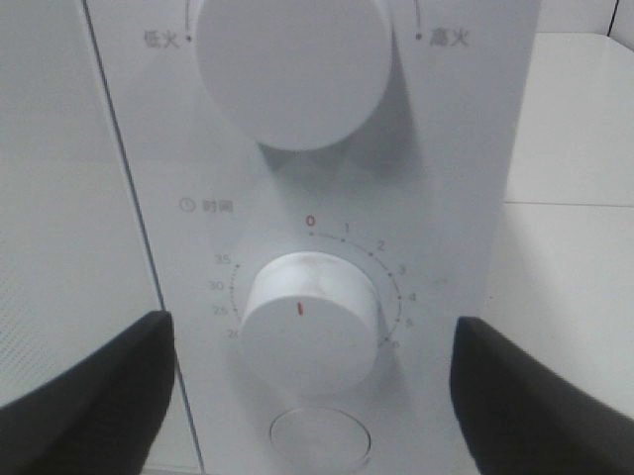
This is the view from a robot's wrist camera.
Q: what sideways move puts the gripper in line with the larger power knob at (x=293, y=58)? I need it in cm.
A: Left: 0.5 centimeters
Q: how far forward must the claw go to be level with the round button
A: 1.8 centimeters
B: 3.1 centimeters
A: B
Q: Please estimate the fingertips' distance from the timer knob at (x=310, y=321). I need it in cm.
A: 0.7 centimeters
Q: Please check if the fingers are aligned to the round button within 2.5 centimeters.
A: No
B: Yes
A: A
